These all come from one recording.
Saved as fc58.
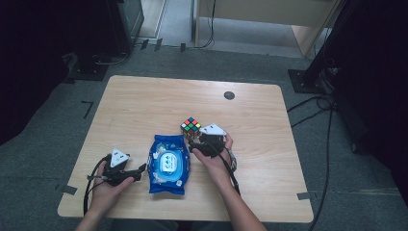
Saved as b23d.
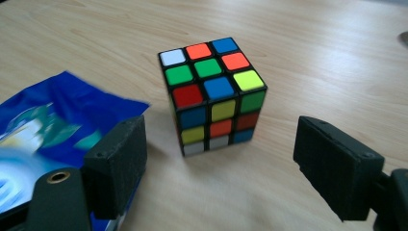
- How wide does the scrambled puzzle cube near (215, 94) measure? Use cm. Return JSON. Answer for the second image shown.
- {"estimate_cm": 5.4}
